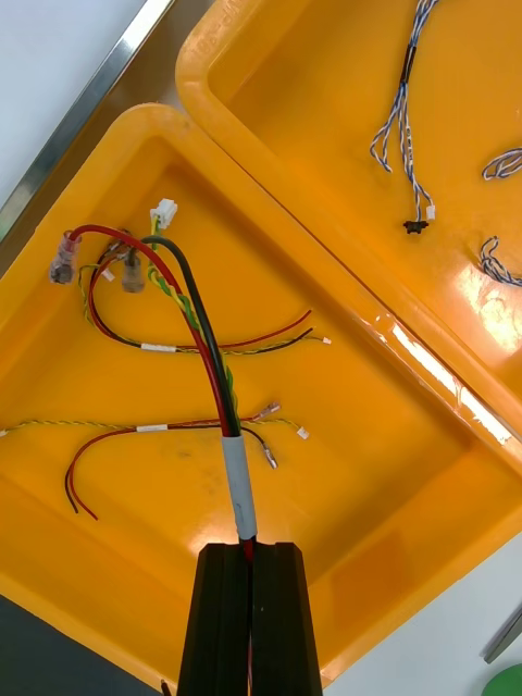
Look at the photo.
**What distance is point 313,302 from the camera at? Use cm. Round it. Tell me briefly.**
30 cm, roughly.

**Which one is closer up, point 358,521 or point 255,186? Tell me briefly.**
Point 255,186 is closer.

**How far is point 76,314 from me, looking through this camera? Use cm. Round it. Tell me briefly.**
The camera is 30 cm from point 76,314.

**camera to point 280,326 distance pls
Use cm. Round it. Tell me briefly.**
I'd estimate 30 cm.

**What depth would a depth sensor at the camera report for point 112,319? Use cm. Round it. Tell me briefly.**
30 cm, roughly.

